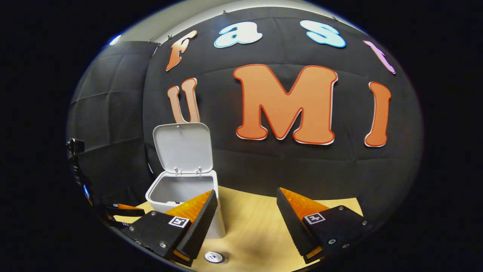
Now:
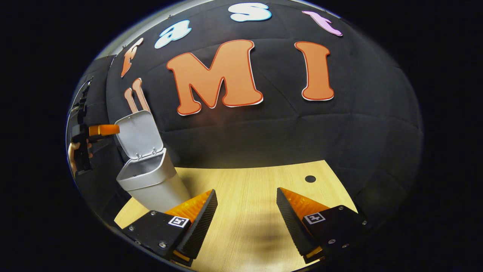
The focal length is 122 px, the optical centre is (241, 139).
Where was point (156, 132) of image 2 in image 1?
[208, 152]
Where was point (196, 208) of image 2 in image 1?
on the gripper
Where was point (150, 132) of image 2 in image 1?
[200, 149]
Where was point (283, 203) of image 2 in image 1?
on the gripper
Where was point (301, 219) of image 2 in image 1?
on the gripper
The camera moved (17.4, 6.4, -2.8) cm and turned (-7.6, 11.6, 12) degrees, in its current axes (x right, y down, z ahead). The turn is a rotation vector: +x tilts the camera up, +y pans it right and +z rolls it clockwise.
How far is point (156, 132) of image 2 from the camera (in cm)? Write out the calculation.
Match in image 1: (208, 152)
Lens distortion: too large to triangulate
Depth ≈ 45.4 cm
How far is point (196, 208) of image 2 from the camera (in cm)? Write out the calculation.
Match in image 1: it moves with the camera, so can't triangulate
Depth ≈ 9.4 cm
